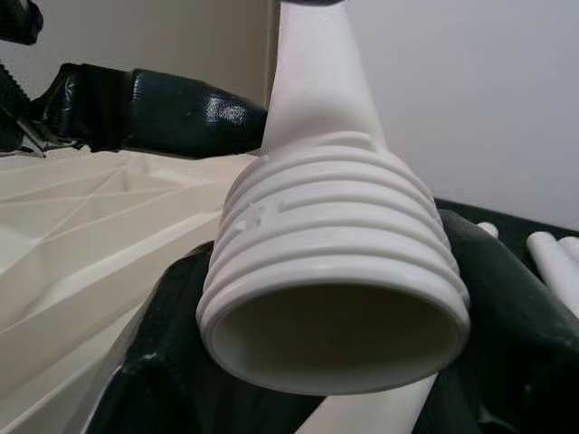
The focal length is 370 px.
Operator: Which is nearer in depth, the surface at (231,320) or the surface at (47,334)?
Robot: the surface at (231,320)
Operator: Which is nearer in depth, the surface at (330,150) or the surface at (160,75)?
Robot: the surface at (330,150)
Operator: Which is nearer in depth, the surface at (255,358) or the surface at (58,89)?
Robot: the surface at (255,358)
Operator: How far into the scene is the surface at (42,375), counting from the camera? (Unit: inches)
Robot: 6.0 inches
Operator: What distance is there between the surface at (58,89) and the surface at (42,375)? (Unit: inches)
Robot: 4.9 inches
